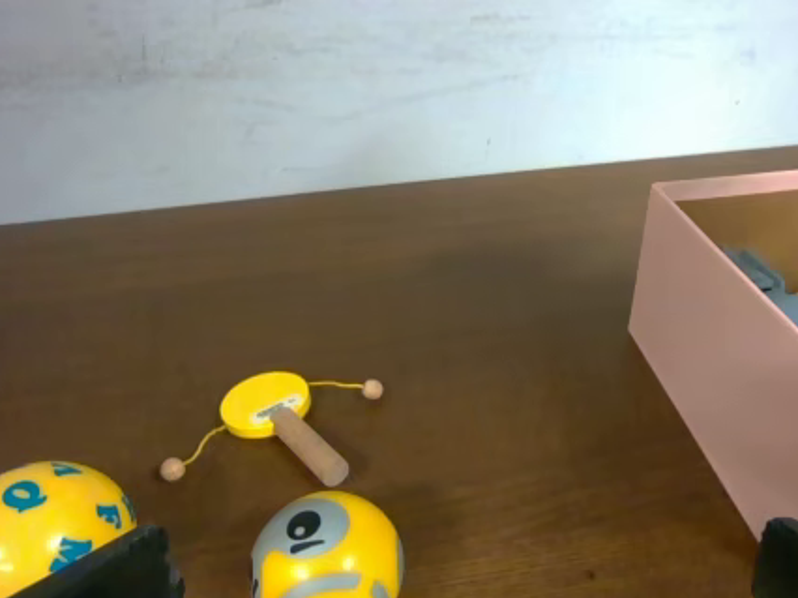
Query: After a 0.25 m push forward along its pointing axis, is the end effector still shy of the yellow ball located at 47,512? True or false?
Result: false
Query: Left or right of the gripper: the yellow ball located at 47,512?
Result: left
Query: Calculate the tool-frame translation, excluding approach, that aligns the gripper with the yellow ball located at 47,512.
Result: 0.157 m left, 0.084 m down
